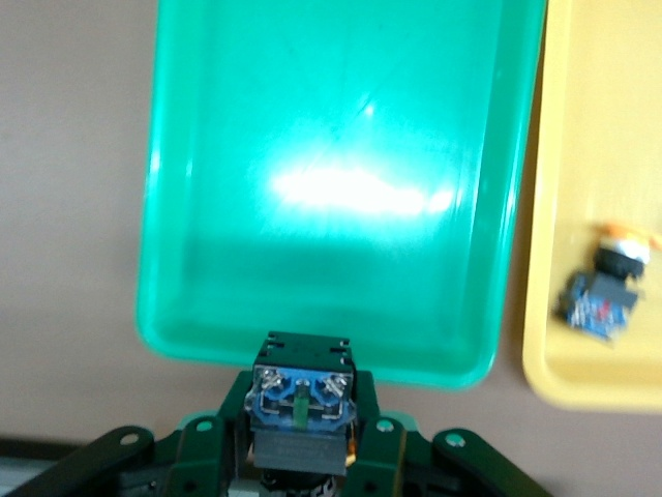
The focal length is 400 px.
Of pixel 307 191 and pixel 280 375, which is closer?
pixel 280 375

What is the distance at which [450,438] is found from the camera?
10.8 centimetres

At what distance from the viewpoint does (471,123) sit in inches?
11.28

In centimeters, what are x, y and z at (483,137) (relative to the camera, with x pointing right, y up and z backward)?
(10.8, 8.1, -28.7)

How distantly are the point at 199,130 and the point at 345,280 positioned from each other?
0.501 feet

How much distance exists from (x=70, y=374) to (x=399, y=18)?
362mm

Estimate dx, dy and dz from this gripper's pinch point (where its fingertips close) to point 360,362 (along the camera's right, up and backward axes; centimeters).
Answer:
(3.0, -1.9, -11.7)

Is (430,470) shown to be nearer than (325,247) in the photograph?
Yes

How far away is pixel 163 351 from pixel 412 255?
0.189m

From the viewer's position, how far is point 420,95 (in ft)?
0.938

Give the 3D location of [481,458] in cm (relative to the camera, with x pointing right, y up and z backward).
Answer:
(3.8, -5.3, -10.1)

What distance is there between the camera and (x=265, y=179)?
0.292m

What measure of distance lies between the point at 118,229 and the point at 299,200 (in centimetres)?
13.7

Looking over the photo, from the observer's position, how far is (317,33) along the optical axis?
28.4 centimetres

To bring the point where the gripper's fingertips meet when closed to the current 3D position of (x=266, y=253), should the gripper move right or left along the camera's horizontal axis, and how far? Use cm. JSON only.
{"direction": "left", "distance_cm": 3.9}

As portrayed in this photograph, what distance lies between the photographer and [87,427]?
0.309 meters

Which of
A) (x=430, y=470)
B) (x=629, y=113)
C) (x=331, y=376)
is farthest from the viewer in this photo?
(x=629, y=113)

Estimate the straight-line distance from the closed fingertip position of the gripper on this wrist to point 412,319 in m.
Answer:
0.151

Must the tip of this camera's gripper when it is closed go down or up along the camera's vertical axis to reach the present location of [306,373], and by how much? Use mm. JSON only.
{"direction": "up", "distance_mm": 19}

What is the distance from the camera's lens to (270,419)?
0.130 metres

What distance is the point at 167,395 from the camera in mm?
306

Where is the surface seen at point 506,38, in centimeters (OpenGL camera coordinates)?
(12.1, 14.7, -27.7)

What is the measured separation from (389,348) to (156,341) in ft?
0.543

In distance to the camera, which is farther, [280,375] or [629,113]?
[629,113]

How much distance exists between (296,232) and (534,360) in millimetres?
188

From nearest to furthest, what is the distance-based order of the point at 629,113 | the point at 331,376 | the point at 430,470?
the point at 430,470, the point at 331,376, the point at 629,113

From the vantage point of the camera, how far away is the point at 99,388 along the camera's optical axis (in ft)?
1.005
